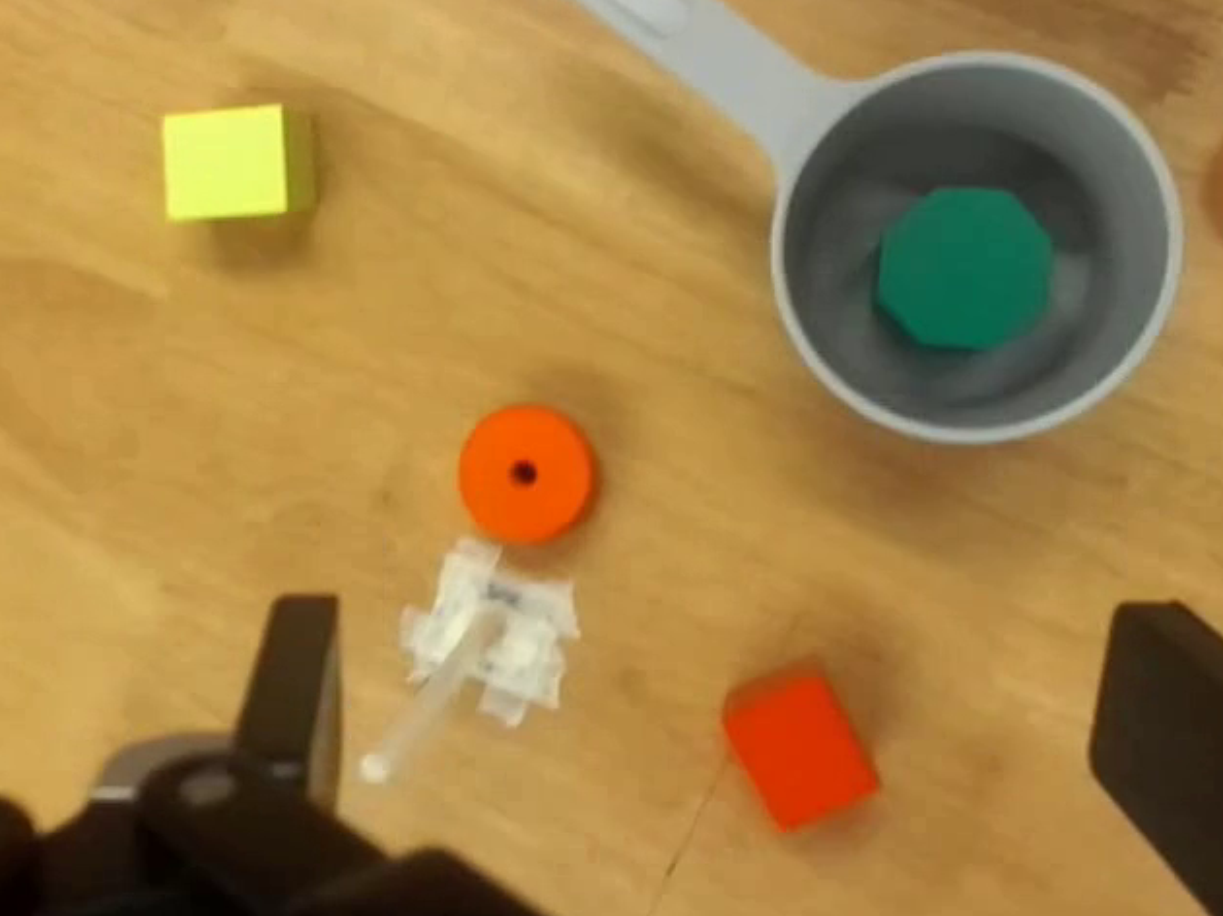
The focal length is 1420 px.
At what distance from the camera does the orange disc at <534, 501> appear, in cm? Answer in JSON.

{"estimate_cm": 37.5}

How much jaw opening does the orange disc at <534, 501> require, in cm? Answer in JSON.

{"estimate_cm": 3.8}

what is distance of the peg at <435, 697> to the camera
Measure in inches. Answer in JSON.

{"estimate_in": 13.5}

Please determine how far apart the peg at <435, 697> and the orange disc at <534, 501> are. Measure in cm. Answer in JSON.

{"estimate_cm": 6.2}

